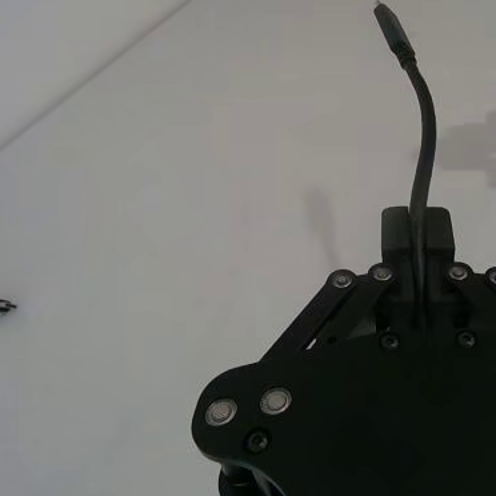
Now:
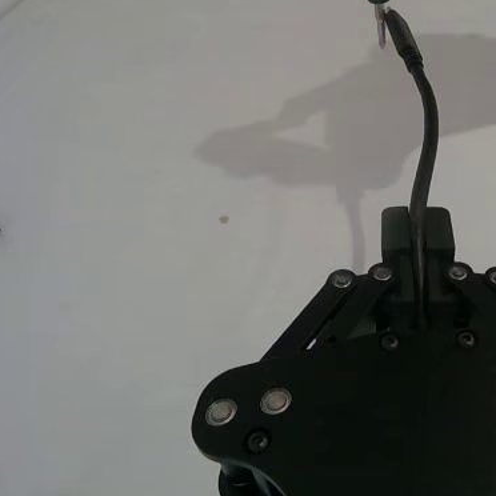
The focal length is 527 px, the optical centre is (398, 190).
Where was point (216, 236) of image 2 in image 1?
hidden
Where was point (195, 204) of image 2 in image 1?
[280, 312]
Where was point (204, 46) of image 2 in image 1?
[294, 124]
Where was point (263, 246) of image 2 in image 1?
hidden
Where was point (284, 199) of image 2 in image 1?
hidden
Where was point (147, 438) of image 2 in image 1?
out of view
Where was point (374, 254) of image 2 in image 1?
hidden
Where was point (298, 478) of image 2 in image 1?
on the gripper
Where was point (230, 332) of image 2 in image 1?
hidden
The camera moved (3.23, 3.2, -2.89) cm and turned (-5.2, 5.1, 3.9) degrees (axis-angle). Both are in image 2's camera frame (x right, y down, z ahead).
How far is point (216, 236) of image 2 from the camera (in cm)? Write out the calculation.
Match in image 1: hidden, so can't triangulate
Depth by eye ≈ 25.9 cm
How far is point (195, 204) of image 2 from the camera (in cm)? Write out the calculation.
Match in image 1: (280, 312)
Lens distortion: small
With the camera's turn undone = (280, 312) rotated by (5.2, -5.1, -3.9) degrees = (239, 274)
Shift in y = 274 − 204 = 70 px
Pixels from centre = 274 − 190 = 84 px
Depth = (focal length × move down − pixels from centre × move ahead) / shift = (527 × 3.2 − 84 × (-2.89)) / 70 = (1686.4 − (-242.76)) / 70 = 1929.16 / 70 = 27.6 cm
